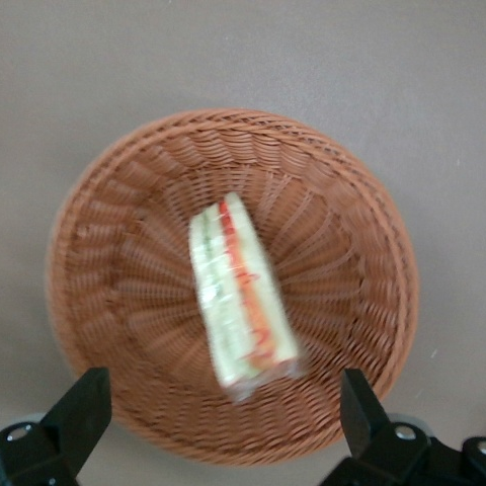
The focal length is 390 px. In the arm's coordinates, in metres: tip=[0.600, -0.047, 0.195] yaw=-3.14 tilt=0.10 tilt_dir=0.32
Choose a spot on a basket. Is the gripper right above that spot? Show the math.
Basket: pixel (328, 223)
Going straight down, the gripper lands at: (251, 301)
Offset right in the image ≈ 0.056 m
Offset up in the image ≈ 0.039 m
Image right, in the arm's axes = (cos(yaw), sin(yaw)) = (cos(-3.14), sin(-3.14)) = (-1.000, -0.002)
Image up, in the arm's axes = (-sin(yaw), cos(yaw)) = (0.002, -1.000)
Move = offset right * image right + offset up * image up = 0.056 * (-1.000, -0.002) + 0.039 * (0.002, -1.000) = (-0.056, -0.039) m
Target = tip + move = (0.600, -0.047) + (-0.056, -0.039) = (0.544, -0.086) m
Length of the move = sqrt((-0.056)^2 + (-0.039)^2) = 0.068 m
Lined up (within 0.02 m)? 0.068 >= 0.02, so no
